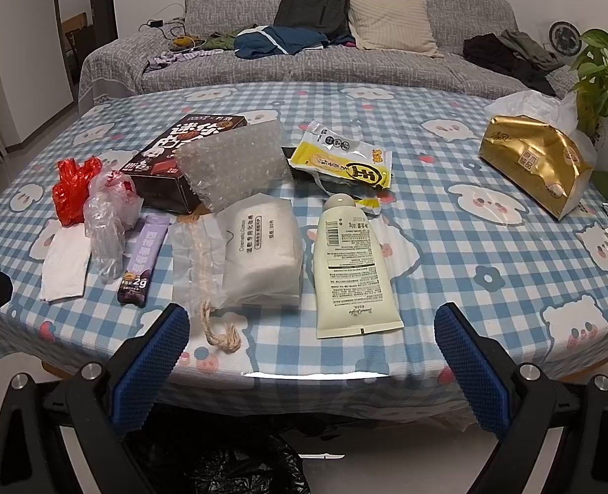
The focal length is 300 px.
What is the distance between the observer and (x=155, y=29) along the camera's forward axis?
111.2 centimetres

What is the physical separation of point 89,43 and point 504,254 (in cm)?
438.2

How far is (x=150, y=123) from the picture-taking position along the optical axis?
0.471 m

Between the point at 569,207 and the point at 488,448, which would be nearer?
the point at 569,207

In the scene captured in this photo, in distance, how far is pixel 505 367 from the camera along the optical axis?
0.068 m

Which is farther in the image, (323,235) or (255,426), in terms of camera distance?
(255,426)

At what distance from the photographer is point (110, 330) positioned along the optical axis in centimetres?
20.5

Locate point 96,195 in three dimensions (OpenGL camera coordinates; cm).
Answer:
(-19.9, 4.5, -23.7)

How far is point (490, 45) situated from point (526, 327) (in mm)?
1596

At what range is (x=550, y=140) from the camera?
276mm

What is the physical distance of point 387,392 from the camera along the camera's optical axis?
20.3 cm

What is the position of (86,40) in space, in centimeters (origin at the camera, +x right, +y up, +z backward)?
(-278.4, 249.0, -237.9)

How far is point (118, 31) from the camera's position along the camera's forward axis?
4.523 ft

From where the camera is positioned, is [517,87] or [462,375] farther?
[517,87]

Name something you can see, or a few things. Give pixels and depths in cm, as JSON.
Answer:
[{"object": "cream tube", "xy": [351, 267], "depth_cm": 23.3}]

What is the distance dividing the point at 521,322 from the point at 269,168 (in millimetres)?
285

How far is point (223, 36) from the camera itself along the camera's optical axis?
118.7cm

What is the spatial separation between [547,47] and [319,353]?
2.295 meters
